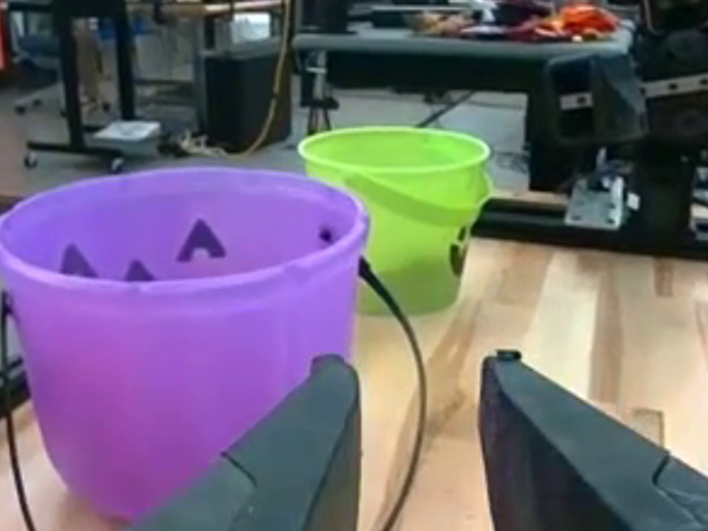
Question: Pixel (166, 408) — depth? (in millimetres) Number only.
Answer: 310

Question: Pixel (539, 158) — depth? (in millimetres) Number only.
Answer: 1066

Question: The purple bucket @ (175, 343) — depth? (in millimetres) Number only.
Answer: 295

Question: Pixel (255, 260) — depth? (in millimetres) Number only.
Answer: 456

Question: Pixel (333, 459) — depth? (in millimetres) Number only.
Answer: 75

Question: Pixel (541, 255) — depth? (in millimetres) Number only.
Answer: 716

